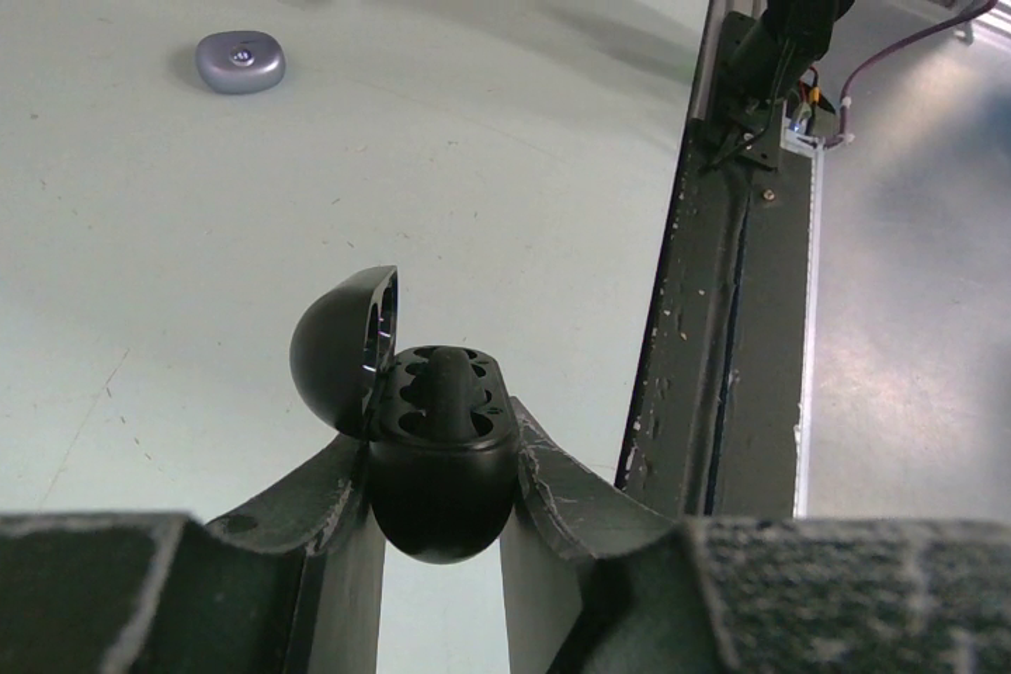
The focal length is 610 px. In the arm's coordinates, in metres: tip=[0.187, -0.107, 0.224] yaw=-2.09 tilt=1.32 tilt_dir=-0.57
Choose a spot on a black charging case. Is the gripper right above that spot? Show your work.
Black charging case: at (441, 478)
Going straight down, the gripper lands at: (448, 415)
Gap right in the picture ≈ -0.011 m
Gap up in the picture ≈ -0.027 m
Picture right, in the arm's axes = (cos(yaw), sin(yaw)) = (cos(-2.09), sin(-2.09)) = (-0.496, -0.868)
Picture up, in the arm's axes = (-sin(yaw), cos(yaw)) = (0.868, -0.496)
Move = gap right · picture right + gap up · picture up = -0.011 · (-0.496, -0.868) + (-0.027) · (0.868, -0.496) = (-0.018, 0.023) m
Goal = tip + move = (0.187, -0.107) + (-0.018, 0.023) = (0.169, -0.084) m
Length of the move = √((-0.018)² + 0.023²) = 0.029 m
Lined up (within 0.02 m)? 0.029 ≥ 0.02, so no
